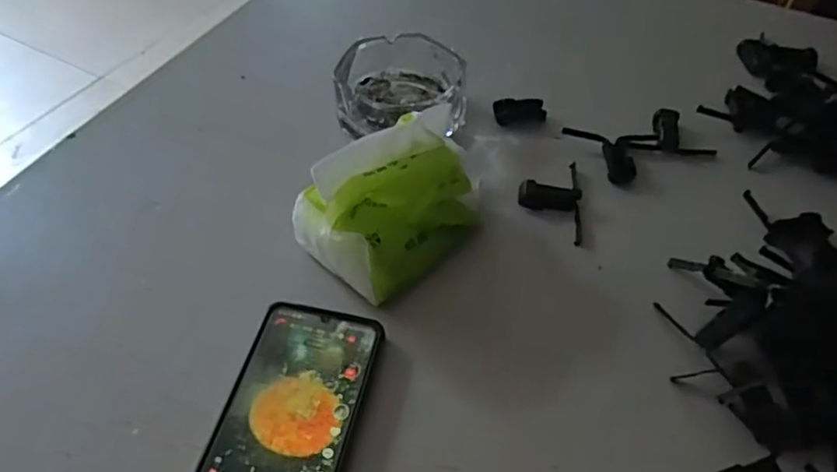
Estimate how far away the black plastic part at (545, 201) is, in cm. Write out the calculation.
Endpoints: (575, 162), (575, 245)
Physical span ≈ 6.6 cm
Apparent span = 245 − 162 = 83 px
Focal length ≈ 620 px
Distance = focal length × physical span / apparent span = 620 × 6.6 / 83 = 49.3 cm
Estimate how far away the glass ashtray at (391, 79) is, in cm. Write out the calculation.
Endpoints: (333, 84), (466, 84)
Physical span ≈ 11.9 cm
Apparent span = 466 − 333 = 133 px
Distance = focal length × physical span / apparent span = 620 × 11.9 / 133 = 55.5 cm
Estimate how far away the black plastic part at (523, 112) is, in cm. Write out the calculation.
Endpoints: (494, 117), (546, 111)
Physical span ≈ 4.7 cm
Apparent span = √((546 − 494)² + (117 − 111)²) = 52 px
Distance = focal length × physical span / apparent span = 620 × 4.7 / 52 = 56.0 cm
